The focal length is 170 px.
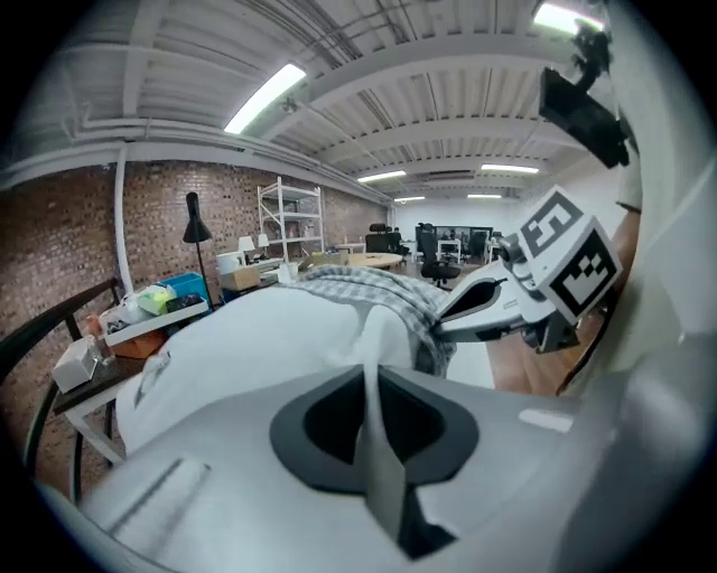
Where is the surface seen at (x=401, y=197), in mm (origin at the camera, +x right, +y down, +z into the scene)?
(1312, -2930, 5380)

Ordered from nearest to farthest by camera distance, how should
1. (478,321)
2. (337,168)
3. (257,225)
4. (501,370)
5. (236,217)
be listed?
(478,321) → (501,370) → (236,217) → (257,225) → (337,168)

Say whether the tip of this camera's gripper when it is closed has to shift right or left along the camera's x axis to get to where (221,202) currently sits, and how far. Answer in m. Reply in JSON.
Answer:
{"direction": "left", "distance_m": 2.186}

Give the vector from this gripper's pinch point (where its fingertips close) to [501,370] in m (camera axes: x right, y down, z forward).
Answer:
(1.230, 0.740, 1.064)

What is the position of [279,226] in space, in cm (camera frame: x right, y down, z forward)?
(-159.5, -107.7, 296.2)

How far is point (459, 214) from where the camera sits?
4.996 m

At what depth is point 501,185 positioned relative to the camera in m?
4.021

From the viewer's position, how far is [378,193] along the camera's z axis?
5253 mm

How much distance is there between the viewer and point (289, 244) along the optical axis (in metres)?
3.284

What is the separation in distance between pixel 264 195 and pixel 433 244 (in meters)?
2.945

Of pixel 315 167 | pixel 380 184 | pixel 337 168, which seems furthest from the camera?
pixel 380 184

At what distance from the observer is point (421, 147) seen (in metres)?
3.086

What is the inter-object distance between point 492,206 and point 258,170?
21.315 ft

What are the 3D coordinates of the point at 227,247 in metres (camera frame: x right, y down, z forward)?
(-2.122, -0.552, 2.229)

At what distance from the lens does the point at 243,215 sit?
2381 mm

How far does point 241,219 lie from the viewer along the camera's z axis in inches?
93.11

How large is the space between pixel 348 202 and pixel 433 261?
3.649 m

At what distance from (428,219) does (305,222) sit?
4.082m

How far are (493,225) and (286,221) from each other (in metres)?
6.117

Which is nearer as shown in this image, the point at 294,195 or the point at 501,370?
the point at 501,370

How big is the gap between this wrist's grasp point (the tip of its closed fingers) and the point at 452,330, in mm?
105

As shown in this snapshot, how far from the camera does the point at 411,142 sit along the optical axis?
244.1cm

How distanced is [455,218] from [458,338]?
20.240 feet

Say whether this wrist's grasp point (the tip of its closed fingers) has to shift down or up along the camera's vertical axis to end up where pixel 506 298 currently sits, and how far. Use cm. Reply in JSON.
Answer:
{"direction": "up", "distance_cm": 3.9}

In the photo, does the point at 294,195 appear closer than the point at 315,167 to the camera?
Yes

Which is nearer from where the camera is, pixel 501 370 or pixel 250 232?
pixel 501 370

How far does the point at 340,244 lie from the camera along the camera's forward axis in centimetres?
478.1
